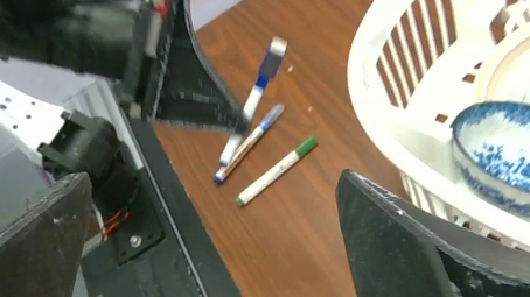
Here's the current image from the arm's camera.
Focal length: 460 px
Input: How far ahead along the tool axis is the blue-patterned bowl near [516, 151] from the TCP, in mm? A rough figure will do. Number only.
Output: 160
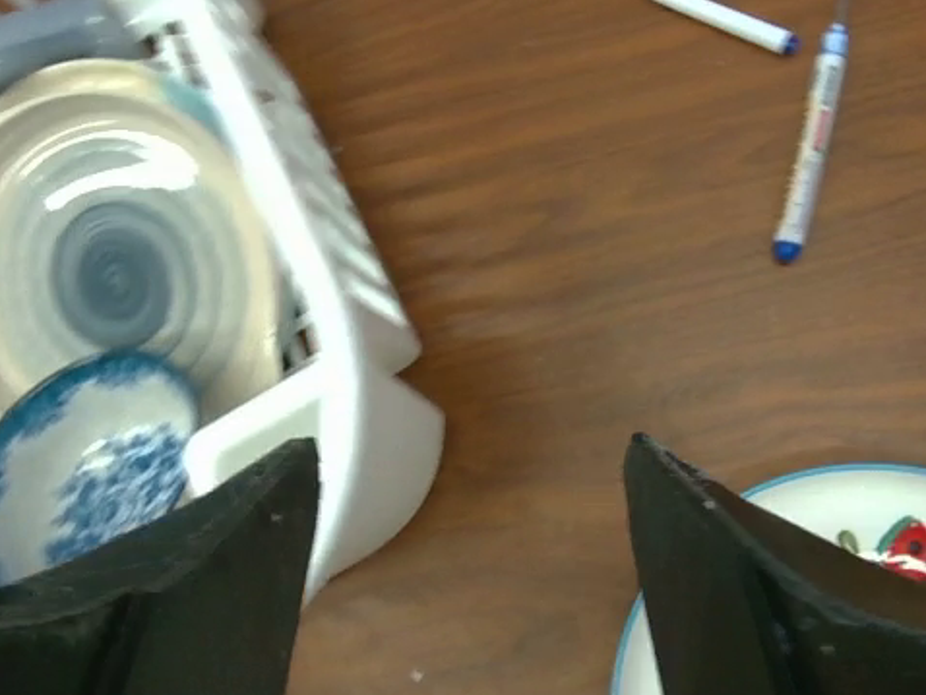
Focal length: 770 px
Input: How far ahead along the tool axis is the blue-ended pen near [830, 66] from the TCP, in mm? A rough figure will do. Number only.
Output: 233
